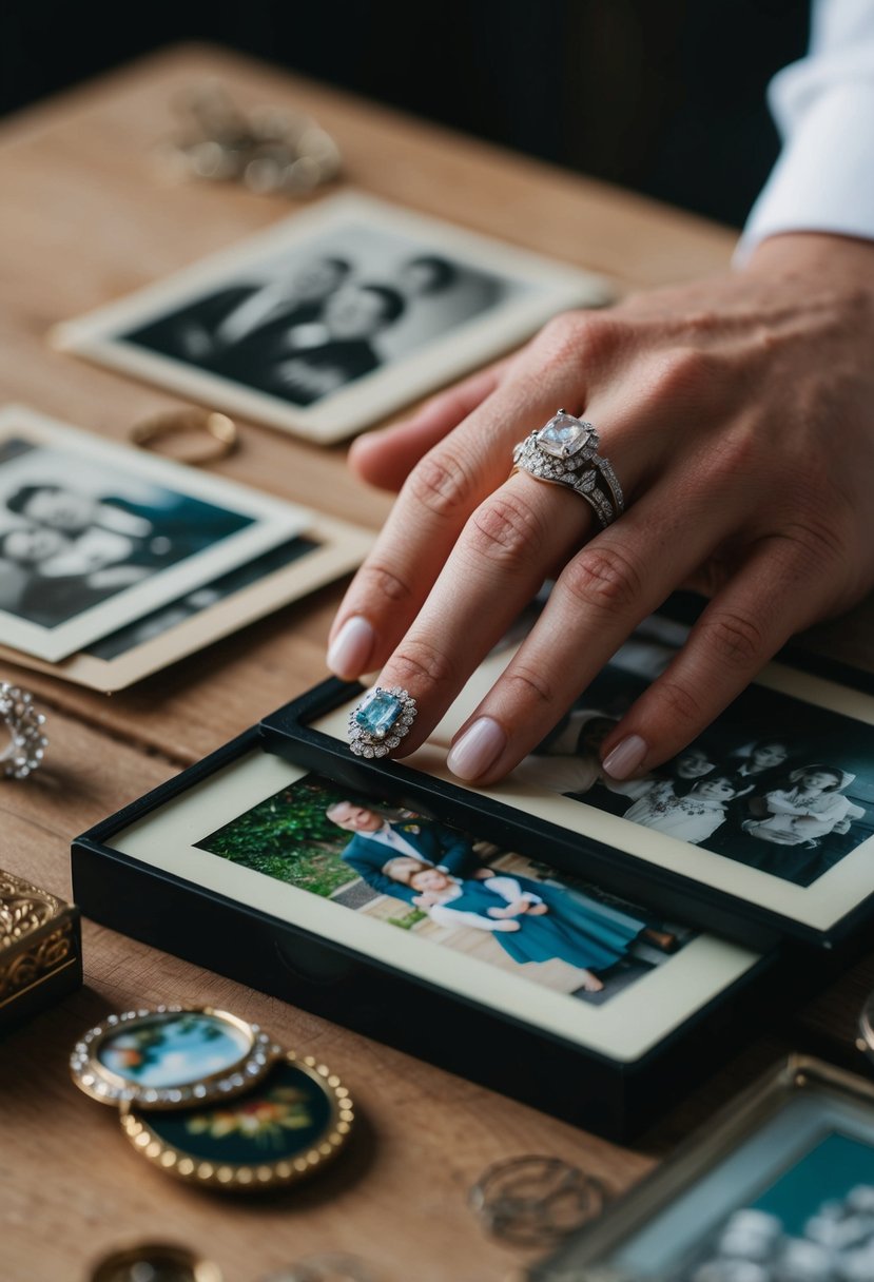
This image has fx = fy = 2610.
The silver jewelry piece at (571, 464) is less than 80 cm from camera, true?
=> Yep
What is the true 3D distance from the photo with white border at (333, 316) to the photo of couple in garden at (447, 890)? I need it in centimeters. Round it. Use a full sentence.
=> Between the photo with white border at (333, 316) and the photo of couple in garden at (447, 890), the distance is 28 cm.
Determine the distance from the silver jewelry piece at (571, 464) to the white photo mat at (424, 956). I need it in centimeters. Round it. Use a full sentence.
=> The silver jewelry piece at (571, 464) and the white photo mat at (424, 956) are 12 cm apart.
